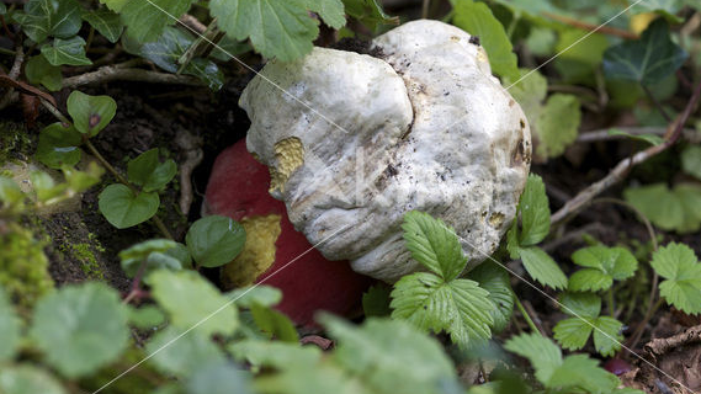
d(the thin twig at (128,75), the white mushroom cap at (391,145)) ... 0.152 m.
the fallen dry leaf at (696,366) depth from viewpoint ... 0.509 m.
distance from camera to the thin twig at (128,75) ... 0.522 m.
